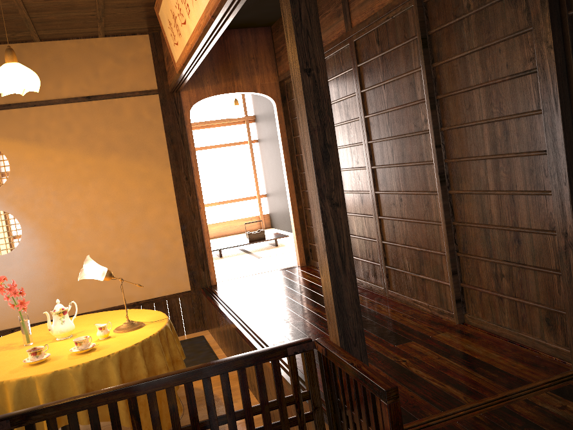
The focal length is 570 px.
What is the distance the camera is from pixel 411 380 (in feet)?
9.18

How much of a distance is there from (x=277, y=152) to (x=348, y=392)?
761 centimetres

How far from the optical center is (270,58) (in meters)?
6.02

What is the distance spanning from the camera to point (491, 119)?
2945 millimetres

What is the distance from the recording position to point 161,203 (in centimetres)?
576

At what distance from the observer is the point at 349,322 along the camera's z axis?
216cm

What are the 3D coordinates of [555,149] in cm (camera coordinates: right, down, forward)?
(119, -29, 248)

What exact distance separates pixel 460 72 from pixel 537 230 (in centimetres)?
99

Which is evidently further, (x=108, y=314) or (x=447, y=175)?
(x=108, y=314)

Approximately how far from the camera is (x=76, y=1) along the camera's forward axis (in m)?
4.42

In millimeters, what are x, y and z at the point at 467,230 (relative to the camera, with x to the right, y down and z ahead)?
(1072, 92, 3359)

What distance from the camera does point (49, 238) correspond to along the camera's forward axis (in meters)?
5.47

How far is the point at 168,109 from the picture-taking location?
5731 millimetres

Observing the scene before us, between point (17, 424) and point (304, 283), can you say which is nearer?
point (17, 424)

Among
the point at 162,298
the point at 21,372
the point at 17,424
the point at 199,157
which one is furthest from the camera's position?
the point at 199,157

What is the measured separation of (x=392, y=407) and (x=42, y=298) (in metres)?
4.71

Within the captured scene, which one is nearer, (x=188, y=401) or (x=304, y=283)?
(x=188, y=401)

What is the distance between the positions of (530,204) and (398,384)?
1.10m

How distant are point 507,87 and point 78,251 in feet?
14.0

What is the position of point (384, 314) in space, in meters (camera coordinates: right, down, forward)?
(0.68, 0.69, 3.97)

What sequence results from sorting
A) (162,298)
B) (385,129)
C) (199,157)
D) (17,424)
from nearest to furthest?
1. (17,424)
2. (385,129)
3. (162,298)
4. (199,157)

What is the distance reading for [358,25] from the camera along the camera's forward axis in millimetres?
4066

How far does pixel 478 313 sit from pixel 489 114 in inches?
47.2
